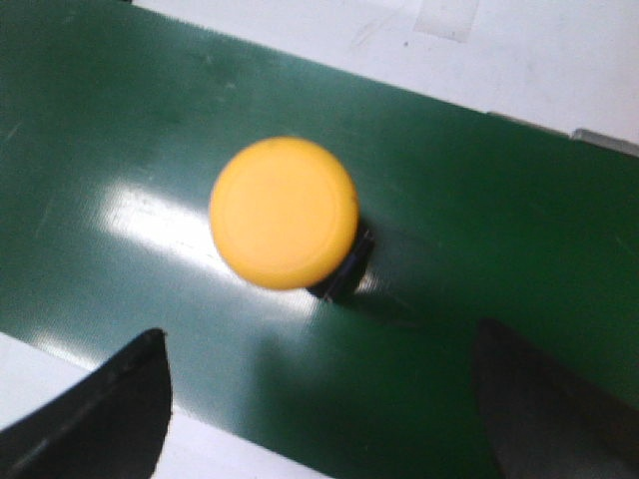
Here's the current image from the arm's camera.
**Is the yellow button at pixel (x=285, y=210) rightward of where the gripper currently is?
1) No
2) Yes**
1

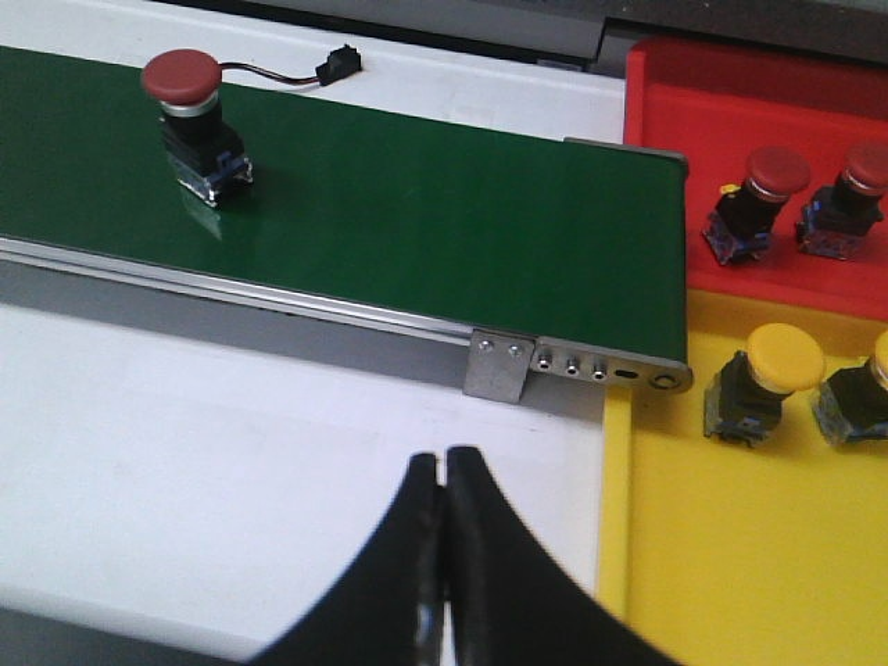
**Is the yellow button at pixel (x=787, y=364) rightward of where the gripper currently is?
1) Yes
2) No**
1

